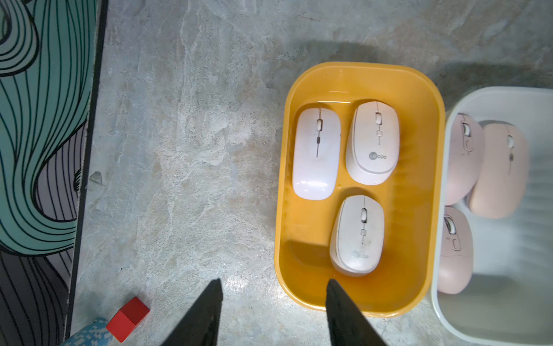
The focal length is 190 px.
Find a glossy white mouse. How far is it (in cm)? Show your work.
Pixel: (373, 139)
Edge pixels: (367, 184), (380, 102)
Span in pixels = √((380 - 367)² + (184 - 102)²) = 83 px
Actual span ≈ 10.0 cm
Depth = focal length · actual span / span in pixels = 190 · 10.0 / 83 = 22.9 cm
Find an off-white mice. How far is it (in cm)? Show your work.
Pixel: (317, 130)
Edge pixels: (313, 199), (320, 108)
Span in pixels = √((320 - 313)² + (199 - 108)²) = 91 px
Actual span ≈ 11.1 cm
Depth = focal length · actual span / span in pixels = 190 · 11.1 / 91 = 23.2 cm
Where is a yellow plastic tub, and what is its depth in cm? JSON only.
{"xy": [335, 85], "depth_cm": 23.2}
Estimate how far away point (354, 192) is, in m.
0.263
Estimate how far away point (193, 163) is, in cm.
28.0
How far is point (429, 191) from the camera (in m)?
0.207
